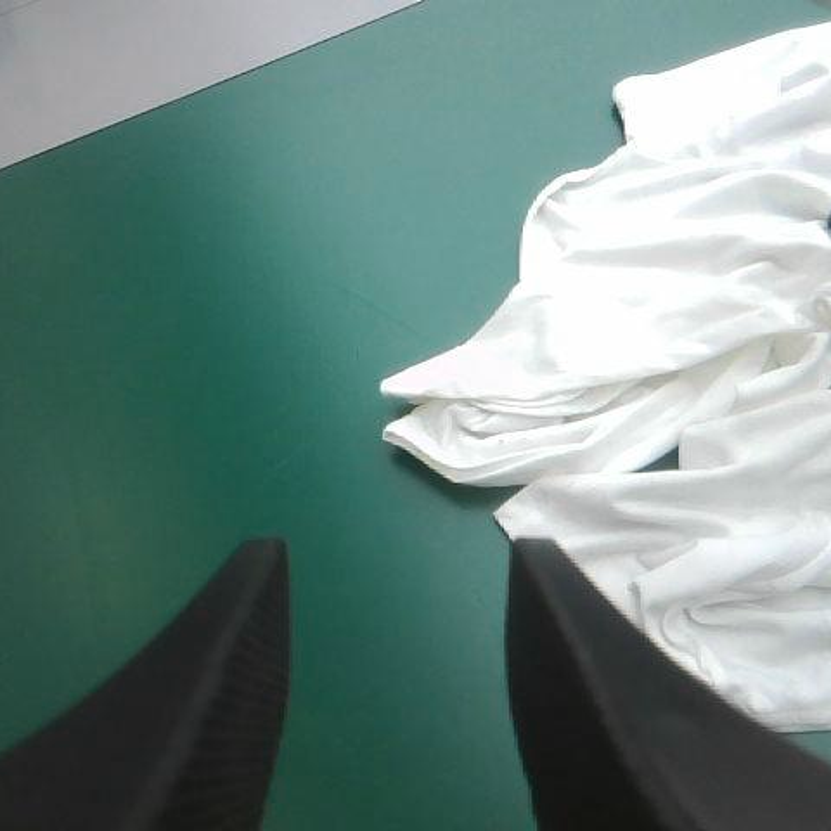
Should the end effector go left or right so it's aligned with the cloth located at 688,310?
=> Right
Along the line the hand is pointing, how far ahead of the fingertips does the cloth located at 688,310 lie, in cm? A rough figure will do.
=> 39 centimetres
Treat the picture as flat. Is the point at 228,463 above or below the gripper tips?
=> Above
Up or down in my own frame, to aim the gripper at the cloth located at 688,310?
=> Down
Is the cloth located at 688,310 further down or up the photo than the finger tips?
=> Up
